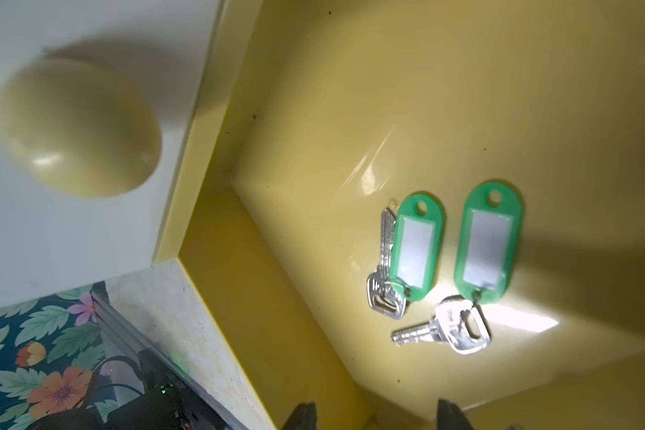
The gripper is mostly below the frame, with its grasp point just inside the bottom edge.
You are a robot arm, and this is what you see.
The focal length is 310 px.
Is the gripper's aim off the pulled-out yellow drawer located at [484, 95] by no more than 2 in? Nope
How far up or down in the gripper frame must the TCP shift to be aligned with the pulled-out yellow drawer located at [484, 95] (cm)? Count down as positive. -8.3
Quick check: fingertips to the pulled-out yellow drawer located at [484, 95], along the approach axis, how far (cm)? 6.5
